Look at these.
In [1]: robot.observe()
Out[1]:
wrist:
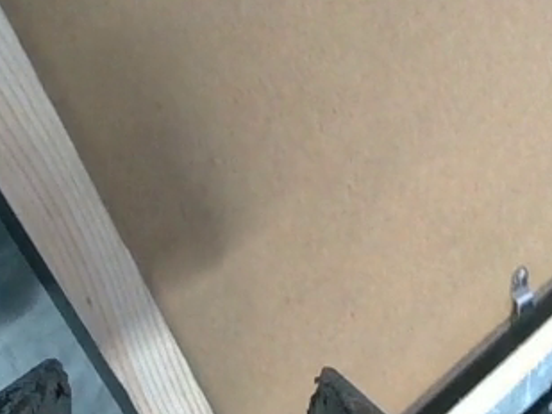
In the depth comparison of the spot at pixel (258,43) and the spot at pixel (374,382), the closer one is the spot at pixel (258,43).
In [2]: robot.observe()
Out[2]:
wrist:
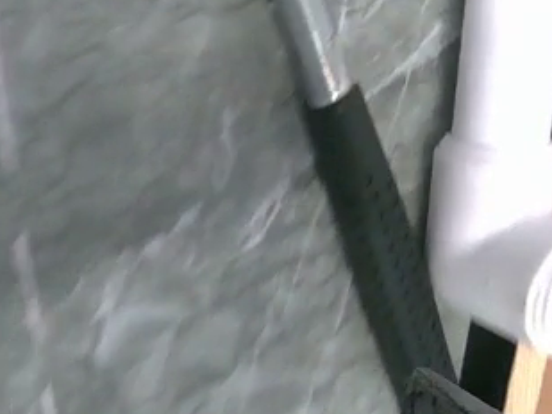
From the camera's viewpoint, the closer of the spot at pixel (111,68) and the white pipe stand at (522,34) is the spot at pixel (111,68).
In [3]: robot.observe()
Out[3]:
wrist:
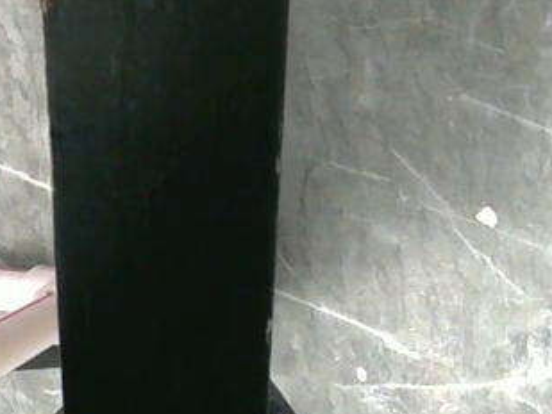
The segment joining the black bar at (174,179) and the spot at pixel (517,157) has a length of 0.31 meters.
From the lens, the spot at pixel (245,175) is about 0.08 meters away.
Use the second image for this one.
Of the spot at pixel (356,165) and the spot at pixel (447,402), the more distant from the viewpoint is the spot at pixel (356,165).
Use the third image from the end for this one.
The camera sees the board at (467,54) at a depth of 0.21 meters.
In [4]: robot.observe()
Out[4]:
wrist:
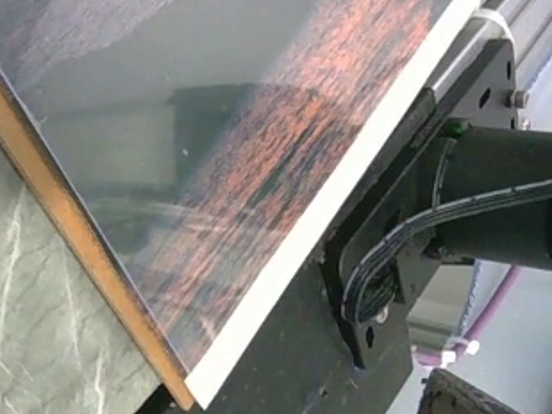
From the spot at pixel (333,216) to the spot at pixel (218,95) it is 0.09 meters.
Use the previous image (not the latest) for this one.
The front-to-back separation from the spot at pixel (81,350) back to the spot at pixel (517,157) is 0.28 meters.
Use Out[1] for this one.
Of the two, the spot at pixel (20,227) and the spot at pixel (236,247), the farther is the spot at pixel (236,247).
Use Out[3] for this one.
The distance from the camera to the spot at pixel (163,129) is 0.08 meters.
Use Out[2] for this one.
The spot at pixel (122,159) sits 0.18 meters from the camera.
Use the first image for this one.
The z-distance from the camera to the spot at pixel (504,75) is 0.22 meters.
